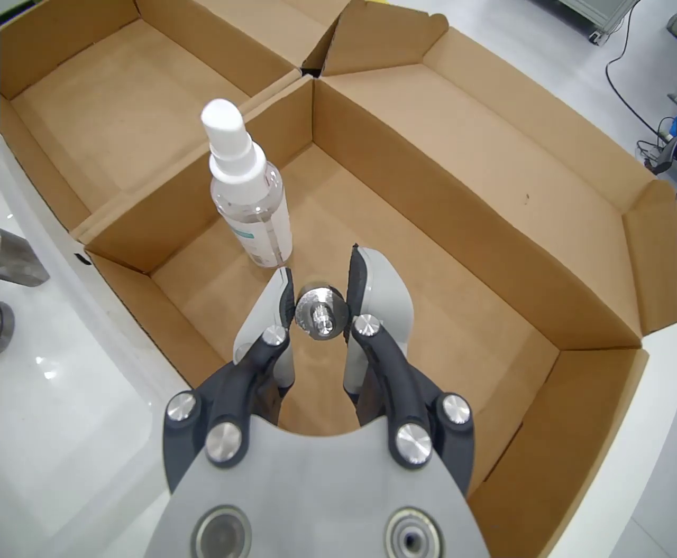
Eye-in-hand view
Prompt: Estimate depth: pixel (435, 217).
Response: 21.7 centimetres, roughly.

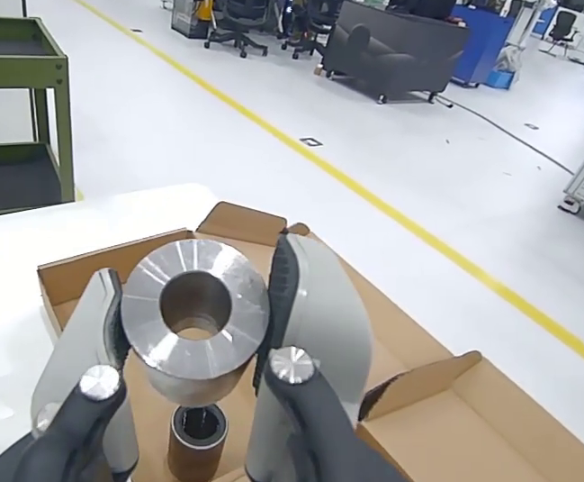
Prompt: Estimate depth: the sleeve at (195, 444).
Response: 34.4 centimetres, roughly.

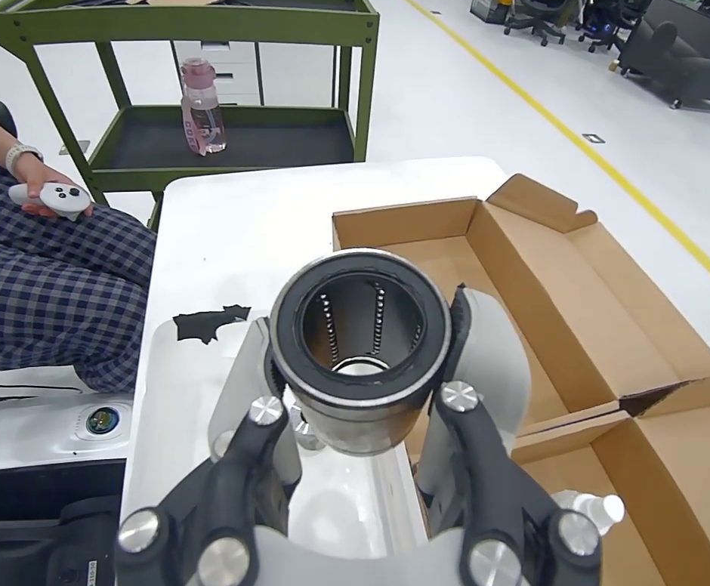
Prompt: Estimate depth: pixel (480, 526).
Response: 5.9 centimetres, roughly.

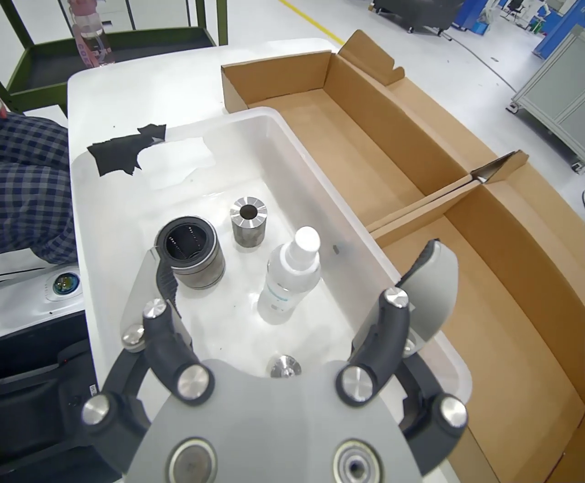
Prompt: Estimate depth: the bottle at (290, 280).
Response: 13.8 centimetres, roughly.

